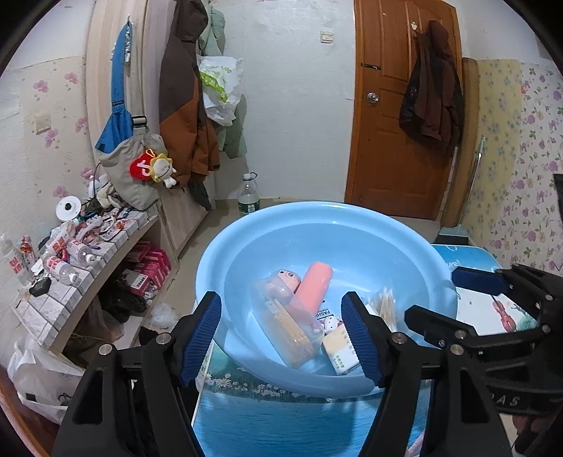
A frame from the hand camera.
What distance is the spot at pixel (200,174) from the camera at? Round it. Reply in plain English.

The camera depth at the spot at pixel (200,174) is 0.9 metres.

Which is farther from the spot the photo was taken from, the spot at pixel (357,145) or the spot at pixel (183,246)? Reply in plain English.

Comparing the spot at pixel (357,145) with the spot at pixel (183,246), the object at greater depth is the spot at pixel (357,145).

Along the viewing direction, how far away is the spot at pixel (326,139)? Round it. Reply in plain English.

The spot at pixel (326,139) has a depth from the camera of 1.3 metres.

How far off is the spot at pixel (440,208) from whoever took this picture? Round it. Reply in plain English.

The spot at pixel (440,208) appears at a camera distance of 1.5 metres.

